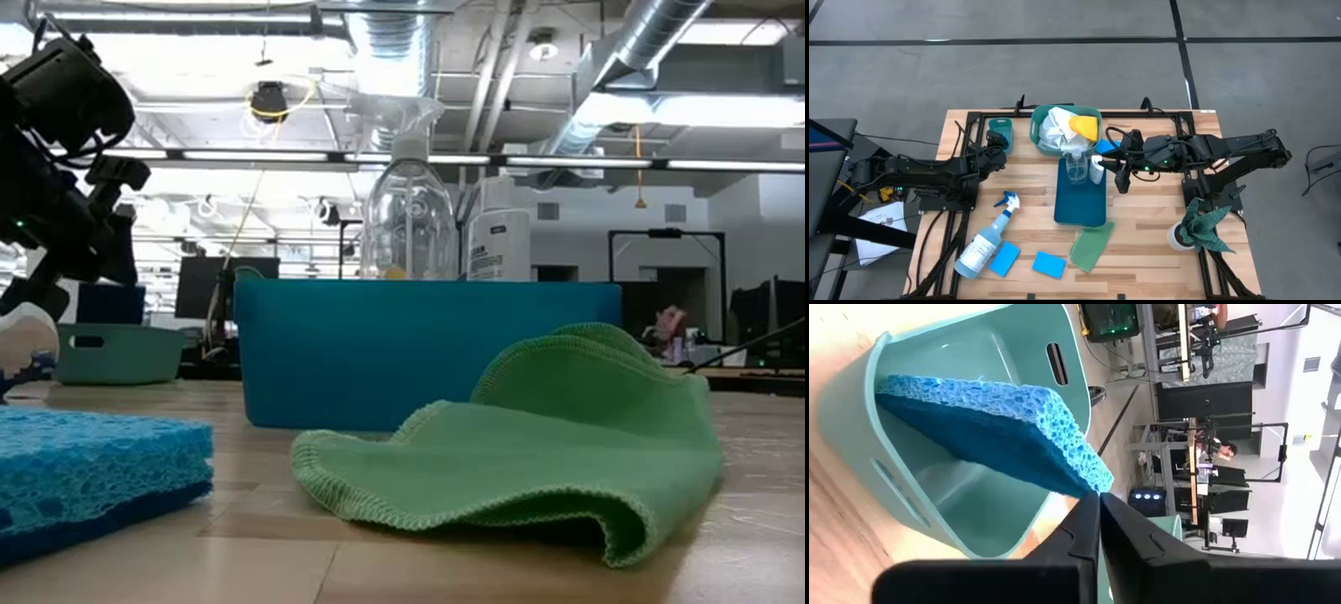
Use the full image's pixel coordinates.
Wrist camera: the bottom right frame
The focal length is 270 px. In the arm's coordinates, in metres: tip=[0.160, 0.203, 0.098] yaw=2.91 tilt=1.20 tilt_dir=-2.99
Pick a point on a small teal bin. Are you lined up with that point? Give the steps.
Small teal bin: pixel (1000, 346)
Where the gripper would land if lowered vertically: (923, 492)
Offset right in the image ≈ 0.052 m
Offset up in the image ≈ 0.101 m
Image right, in the arm's axes = (cos(yaw), sin(yaw)) = (cos(2.91), sin(2.91)) = (-0.973, 0.230)
Image up, in the arm's axes = (-sin(yaw), cos(yaw)) = (-0.230, -0.973)
Move = offset right × image right + offset up × image up = 0.052 × (-0.973, 0.230) + 0.101 × (-0.230, -0.973) = (-0.074, -0.086) m
Target = tip + move = (0.160, 0.203) + (-0.074, -0.086) = (0.086, 0.117) m
Length of the move = √((-0.074)² + (-0.086)²) = 0.113 m
Lined up (within 0.02 m)? 0.113 ≥ 0.02, so no
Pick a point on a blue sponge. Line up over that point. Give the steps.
Blue sponge: pixel (989, 429)
Where the gripper would land if lowered vertically: (923, 492)
Offset right in the image ≈ -0.025 m, ignoring height (the point only appears right of the landing spot because of the viewpoint)
Offset up in the image ≈ 0.029 m
Image right, in the arm's axes = (cos(yaw), sin(yaw)) = (cos(2.91), sin(2.91)) = (-0.973, 0.230)
Image up, in the arm's axes = (-sin(yaw), cos(yaw)) = (-0.230, -0.973)
Move = offset right × image right + offset up × image up = -0.025 × (-0.973, 0.230) + 0.029 × (-0.230, -0.973) = (0.018, -0.034) m
Target = tip + move = (0.160, 0.203) + (0.018, -0.034) = (0.178, 0.169) m
Length of the move = √(0.018² + (-0.034)²) = 0.038 m
Lined up before the move (within 0.02 m)? 0.038 ≥ 0.02, so no
